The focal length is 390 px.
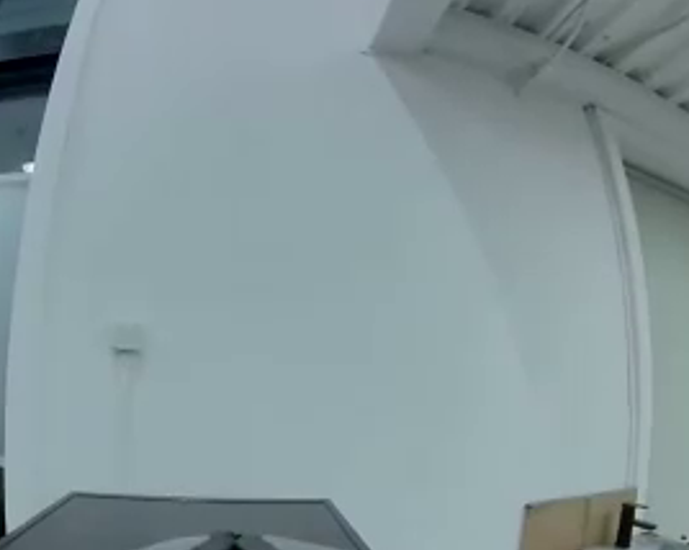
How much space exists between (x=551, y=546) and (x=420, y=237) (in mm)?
1190

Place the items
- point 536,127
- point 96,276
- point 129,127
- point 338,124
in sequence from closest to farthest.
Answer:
point 96,276
point 129,127
point 338,124
point 536,127

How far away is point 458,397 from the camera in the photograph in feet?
4.01

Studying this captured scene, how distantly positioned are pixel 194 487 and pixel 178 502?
1.019ft

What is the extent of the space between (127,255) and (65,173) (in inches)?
14.85

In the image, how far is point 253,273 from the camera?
113.6 cm

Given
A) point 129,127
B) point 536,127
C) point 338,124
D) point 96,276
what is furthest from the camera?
point 536,127

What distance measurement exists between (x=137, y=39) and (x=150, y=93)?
0.29 m

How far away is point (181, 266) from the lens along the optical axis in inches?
42.62

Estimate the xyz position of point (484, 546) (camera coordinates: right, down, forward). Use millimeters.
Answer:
(518, 868, 1128)

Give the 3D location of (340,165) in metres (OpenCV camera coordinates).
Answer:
(-0.006, -0.360, 1.317)

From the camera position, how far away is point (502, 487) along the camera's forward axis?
119.6 cm

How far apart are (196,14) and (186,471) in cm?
165.4

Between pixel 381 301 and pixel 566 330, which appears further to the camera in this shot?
pixel 566 330

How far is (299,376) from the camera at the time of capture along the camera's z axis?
1094mm

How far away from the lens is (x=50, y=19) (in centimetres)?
158.0

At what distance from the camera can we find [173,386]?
0.98 meters

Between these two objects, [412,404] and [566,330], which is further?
[566,330]

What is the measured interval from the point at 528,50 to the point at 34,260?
2082 mm

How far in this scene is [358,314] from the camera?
119.5cm

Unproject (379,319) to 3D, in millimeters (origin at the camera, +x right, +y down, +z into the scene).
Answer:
(107, 135, 1210)

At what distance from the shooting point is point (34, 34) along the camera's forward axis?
4.606ft

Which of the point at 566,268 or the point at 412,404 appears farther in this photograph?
the point at 566,268
